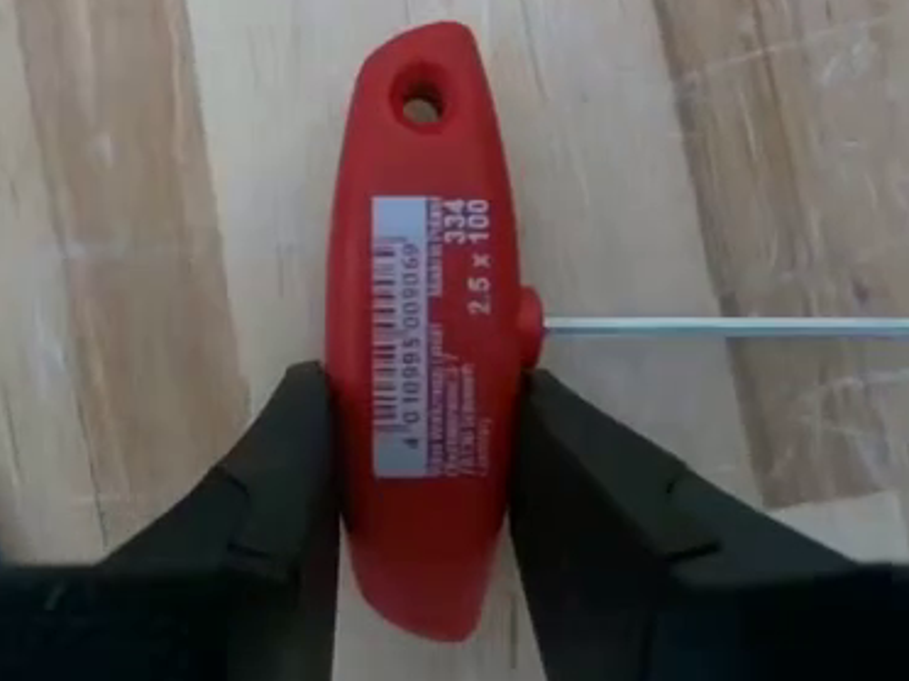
In this picture, how far from the camera is the red T-handle key located at (416,318)?
8.6 cm
How wide should I open the fingers to get around the red T-handle key located at (416,318)?
2.5 cm
how long is the thing, the red T-handle key located at (416,318)
7.0 cm
